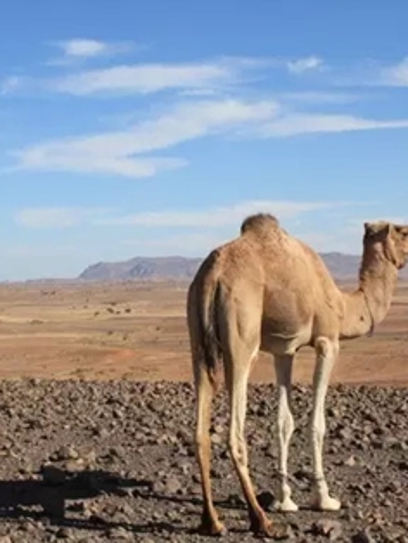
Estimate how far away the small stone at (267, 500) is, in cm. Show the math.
Endpoints: (257, 500), (277, 500)
True span ≈ 19.1 cm
Span in pixels = 277 − 257 = 20 px
Focal length ≈ 980 px
Depth = focal length × true span / span in pixels = 980 × 19.1 / 20 = 935.9 cm
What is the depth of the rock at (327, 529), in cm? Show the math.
Endpoints: (311, 528), (342, 528)
True span ≈ 26.9 cm
Span in pixels = 342 − 311 = 31 px
Depth = focal length × true span / span in pixels = 980 × 26.9 / 31 = 850.4 cm
